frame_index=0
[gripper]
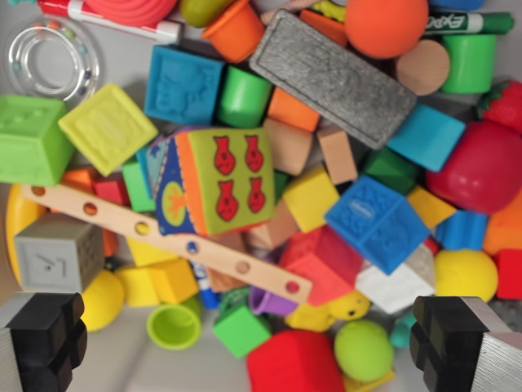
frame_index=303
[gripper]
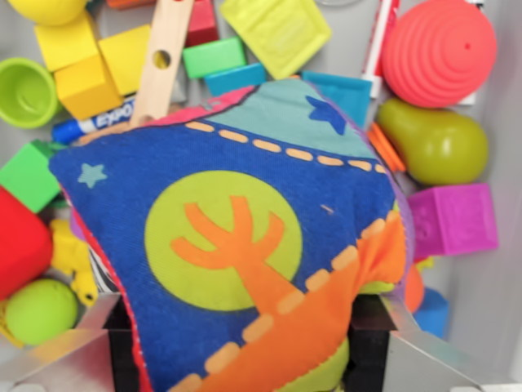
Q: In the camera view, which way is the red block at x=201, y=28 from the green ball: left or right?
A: right
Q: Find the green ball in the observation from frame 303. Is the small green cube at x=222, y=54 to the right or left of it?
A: right
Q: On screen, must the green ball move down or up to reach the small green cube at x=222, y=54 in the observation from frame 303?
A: up
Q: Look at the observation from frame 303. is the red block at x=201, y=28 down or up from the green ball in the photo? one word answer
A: up
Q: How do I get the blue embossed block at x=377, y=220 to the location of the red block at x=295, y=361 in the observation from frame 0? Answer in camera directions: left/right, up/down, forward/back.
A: left by 60 millimetres, down by 143 millimetres and forward by 79 millimetres
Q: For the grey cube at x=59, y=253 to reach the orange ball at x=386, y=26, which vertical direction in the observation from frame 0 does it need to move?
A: up
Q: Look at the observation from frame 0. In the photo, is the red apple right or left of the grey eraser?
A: right
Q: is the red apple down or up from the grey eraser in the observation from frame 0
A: down
